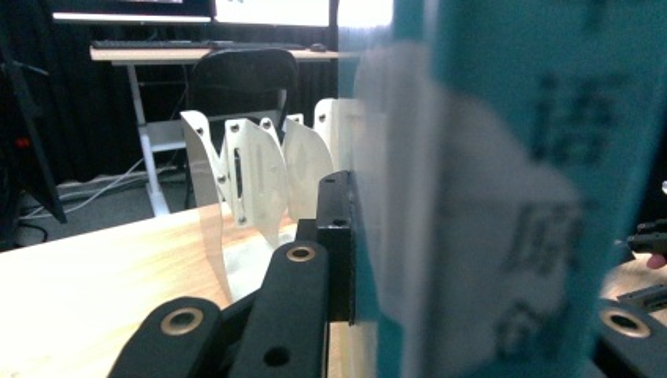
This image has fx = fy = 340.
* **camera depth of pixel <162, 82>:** 1.7 m
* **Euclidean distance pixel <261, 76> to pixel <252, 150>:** 1.0 m
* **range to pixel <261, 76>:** 1.3 m
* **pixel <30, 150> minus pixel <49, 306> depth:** 0.9 m
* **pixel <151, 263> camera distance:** 0.4 m
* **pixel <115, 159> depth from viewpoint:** 1.8 m
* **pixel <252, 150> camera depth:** 0.4 m
